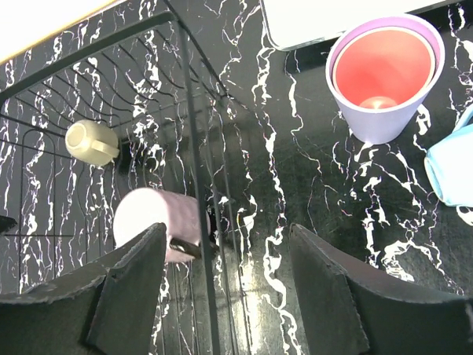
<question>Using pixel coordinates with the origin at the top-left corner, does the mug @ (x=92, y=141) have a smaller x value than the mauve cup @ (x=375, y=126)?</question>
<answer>Yes.</answer>
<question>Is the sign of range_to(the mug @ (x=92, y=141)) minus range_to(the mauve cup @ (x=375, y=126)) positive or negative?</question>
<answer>Positive.</answer>
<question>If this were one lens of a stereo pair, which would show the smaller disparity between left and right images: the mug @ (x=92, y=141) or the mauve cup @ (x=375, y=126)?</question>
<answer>The mug.</answer>
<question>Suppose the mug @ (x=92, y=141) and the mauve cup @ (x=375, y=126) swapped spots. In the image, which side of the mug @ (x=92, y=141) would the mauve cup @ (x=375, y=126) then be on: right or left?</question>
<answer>Left.</answer>
